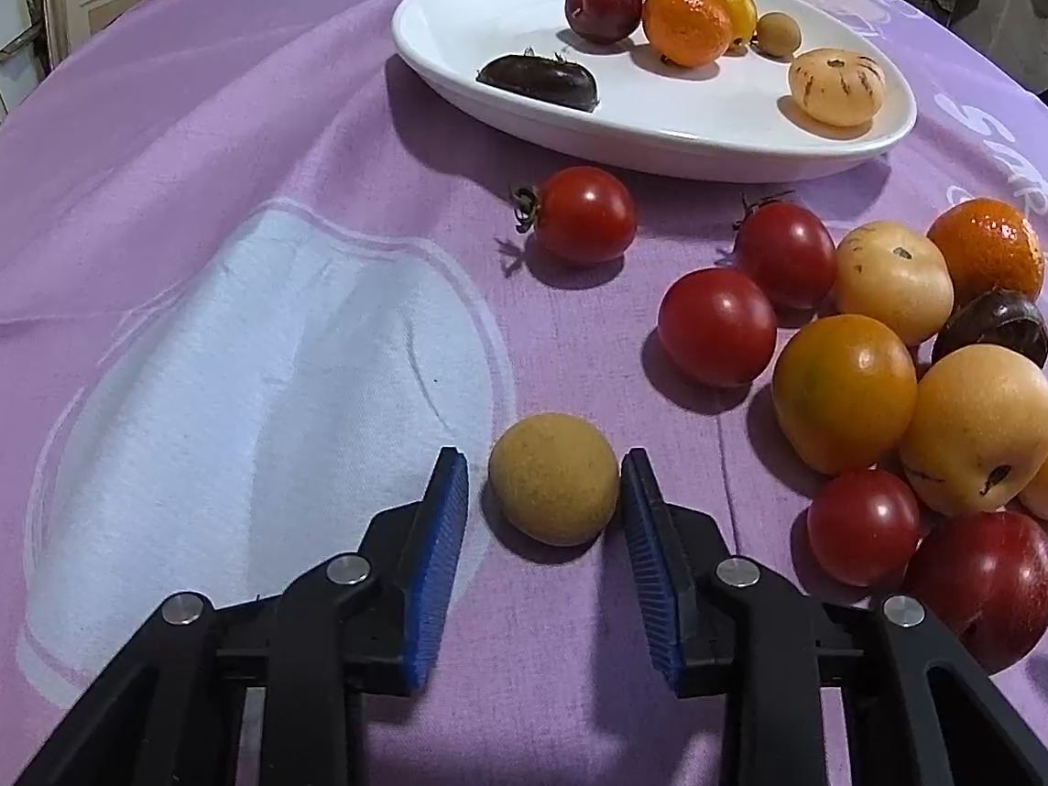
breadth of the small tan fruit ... 2.7 cm
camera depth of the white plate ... 26.3 cm
